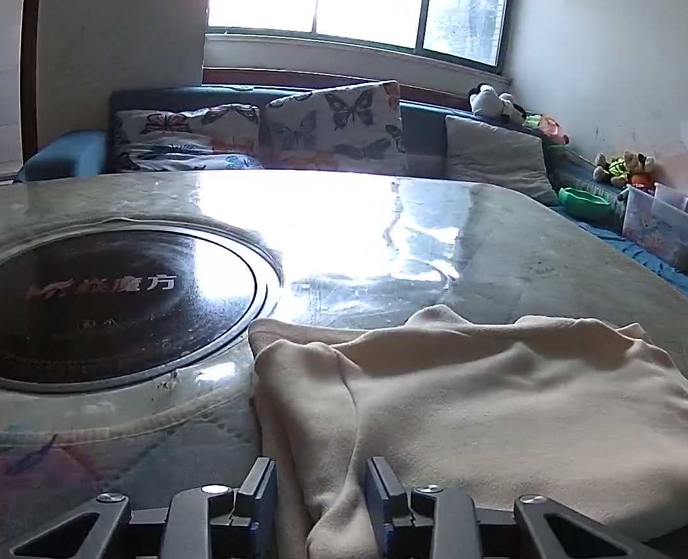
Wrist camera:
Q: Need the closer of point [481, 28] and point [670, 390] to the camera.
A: point [670, 390]
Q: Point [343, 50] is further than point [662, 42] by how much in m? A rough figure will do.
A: approximately 0.9 m
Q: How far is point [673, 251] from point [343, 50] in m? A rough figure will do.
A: approximately 2.1 m
